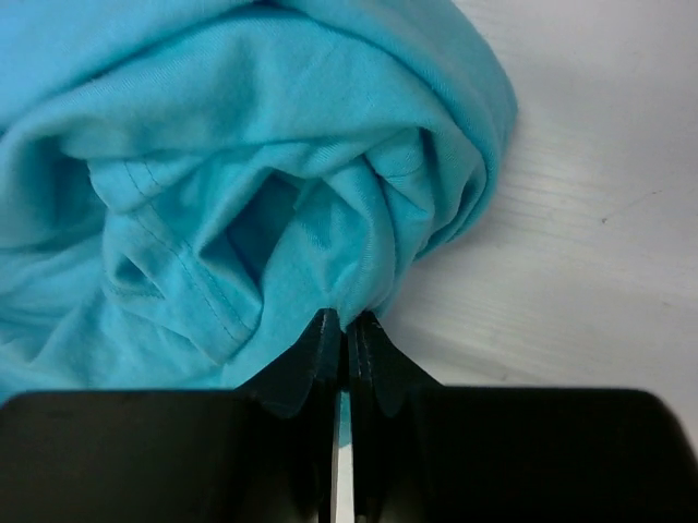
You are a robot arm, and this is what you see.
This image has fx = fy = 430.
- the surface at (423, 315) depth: 17.2 centimetres
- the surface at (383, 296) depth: 13.4 centimetres
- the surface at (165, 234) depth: 14.4 centimetres
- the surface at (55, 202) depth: 15.5 centimetres
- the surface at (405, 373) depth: 8.7 centimetres
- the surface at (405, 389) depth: 7.8 centimetres
